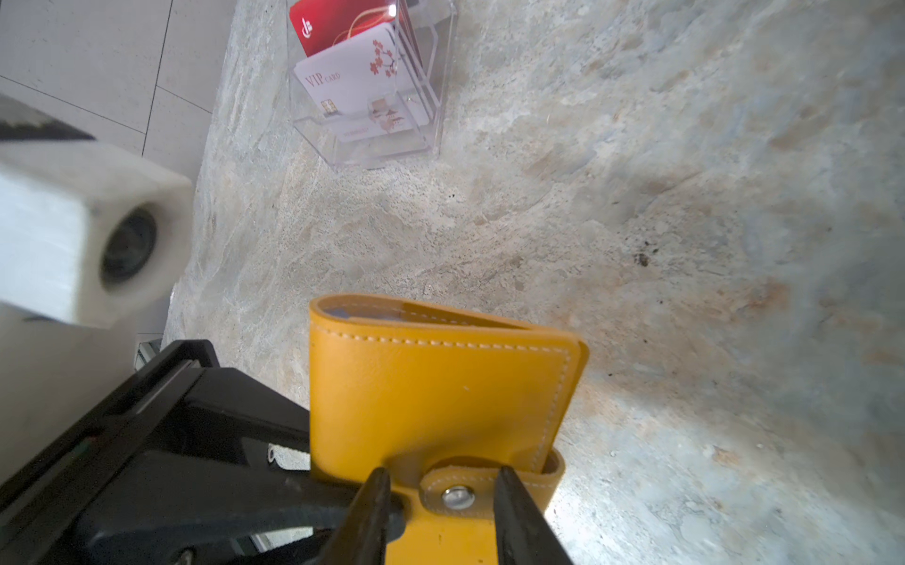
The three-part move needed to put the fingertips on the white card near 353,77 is 5.1 centimetres left, 11.8 centimetres up and 18.5 centimetres forward.
